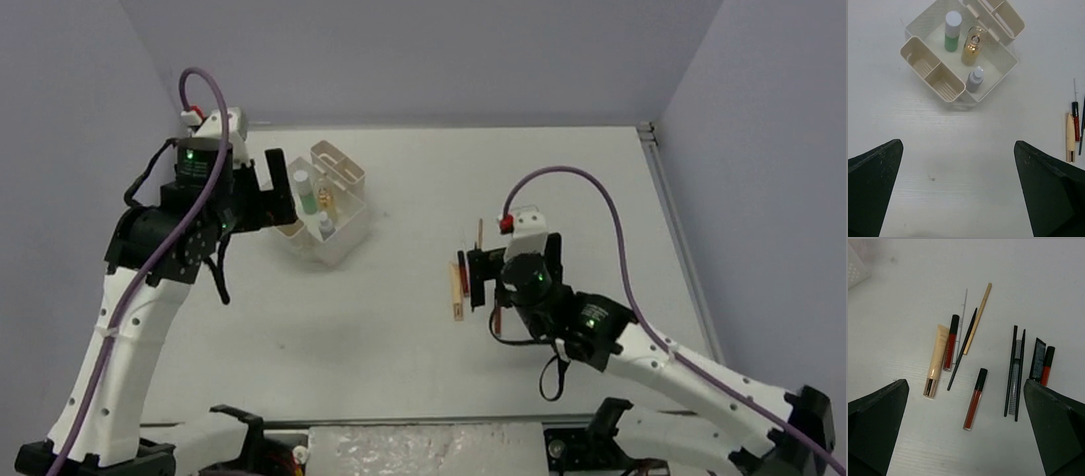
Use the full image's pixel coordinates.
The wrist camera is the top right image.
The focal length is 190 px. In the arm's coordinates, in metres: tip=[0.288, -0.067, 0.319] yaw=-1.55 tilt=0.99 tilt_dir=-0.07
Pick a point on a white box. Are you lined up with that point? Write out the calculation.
White box: pixel (994, 66)
Where the gripper would land if lowered straight down: (944, 141)
Error right in the image ≈ 0.118 m
Error up in the image ≈ 0.183 m
Image right, in the arm's axes = (cos(yaw), sin(yaw)) = (cos(-1.55), sin(-1.55)) = (0.021, -1.000)
Image up, in the arm's axes = (-sin(yaw), cos(yaw)) = (1.000, 0.021)
Move = error right × image right + error up × image up = 0.118 × (0.021, -1.000) + 0.183 × (1.000, 0.021) = (0.185, -0.114) m
Goal = tip + move = (0.288, -0.067) + (0.185, -0.114) = (0.473, -0.181) m
Length of the move = √(0.185² + (-0.114)²) = 0.217 m
Lined up (within 0.02 m)? 0.217 ≥ 0.02, so no
